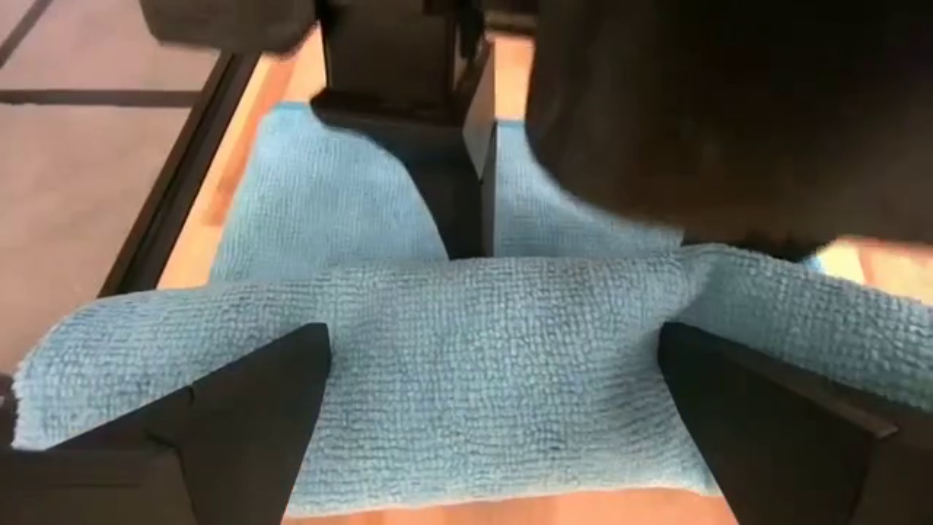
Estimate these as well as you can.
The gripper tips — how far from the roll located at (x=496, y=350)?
0.2 in
